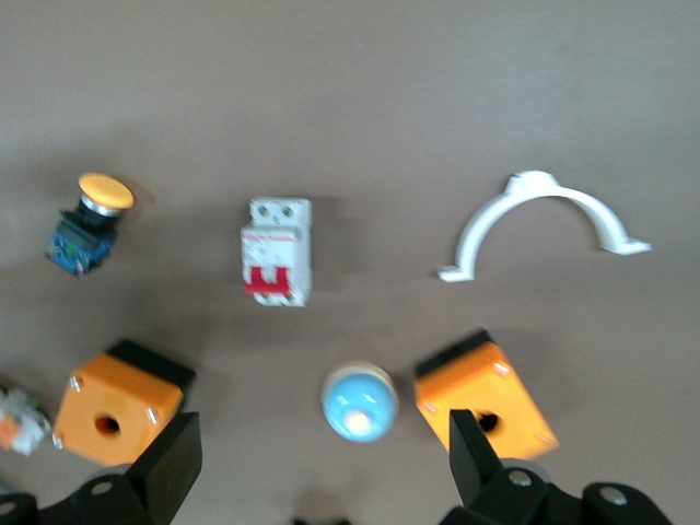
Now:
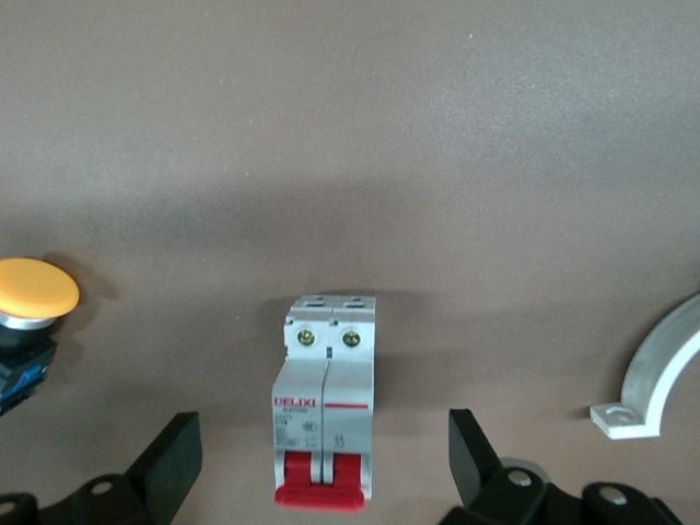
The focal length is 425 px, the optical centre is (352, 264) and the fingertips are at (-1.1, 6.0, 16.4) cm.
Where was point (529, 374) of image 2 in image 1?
[401, 247]
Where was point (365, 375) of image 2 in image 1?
[294, 228]
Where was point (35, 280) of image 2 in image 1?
[110, 186]
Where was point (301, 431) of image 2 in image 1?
[258, 254]
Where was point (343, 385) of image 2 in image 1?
[281, 230]
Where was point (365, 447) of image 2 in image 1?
[293, 264]
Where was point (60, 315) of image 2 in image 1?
[124, 208]
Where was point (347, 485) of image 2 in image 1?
[284, 282]
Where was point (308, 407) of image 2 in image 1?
[262, 240]
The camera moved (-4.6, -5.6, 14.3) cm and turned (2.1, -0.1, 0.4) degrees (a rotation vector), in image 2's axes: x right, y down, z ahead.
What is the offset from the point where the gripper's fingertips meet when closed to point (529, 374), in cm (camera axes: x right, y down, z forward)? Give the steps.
Match in image 1: (401, 247)
Lens distortion: small
With the camera's turn undone = (401, 247) rotated by (-2.1, 0.1, -0.4) degrees = (402, 262)
Shift in x = 402 − 529 = -127 px
Pixels from centre = 402 − 352 = 50 px
Depth = (focal length × move right − pixels from centre × move ahead) / shift = (425 × (-4.6) − 50 × 14.3) / (-127) = (-1955 − 715) / (-127) = -2670 / (-127) = 21.0 cm
Right of the camera = (x − centre x) × depth / focal length = (529 − 352) × 21.0 / 425 = 8.7 cm
Down from the camera = (y − centre y) × depth / focal length = (374 − 264) × 21.0 / 425 = 5.4 cm
From the fingertips = (right, down, depth) − fingertips = (8.7, 5.4, 21.0) − (-1.1, 6.0, 16.4) = (9.8, -0.6, 4.6) cm
Would the fingertips close on that exact spot? no
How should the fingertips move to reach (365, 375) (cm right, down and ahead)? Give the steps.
Match in image 1: (294, 228)
Lens distortion: small
With the camera's turn undone = (294, 228) rotated by (-2.1, 0.1, -0.4) degrees = (295, 244)
Shift in y = 244 − 375 = -131 px
Pixels from centre = 244 − 264 = -20 px
Depth = (focal length × move down − pixels from centre × move ahead) / shift = (425 × (-5.6) − (-20) × 14.3) / (-131) = (-2380 − (-286)) / (-131) = -2094 / (-131) = 16.0 cm
Right of the camera = (x − centre x) × depth / focal length = (365 − 352) × 16.0 / 425 = 0.5 cm
Down from the camera = (y − centre y) × depth / focal length = (375 − 264) × 16.0 / 425 = 4.2 cm
From the fingertips = (right, down, depth) − fingertips = (0.5, 4.2, 16.0) − (-1.1, 6.0, 16.4) = (1.6, -1.8, -0.4) cm
Would the fingertips close on that exact spot? maybe
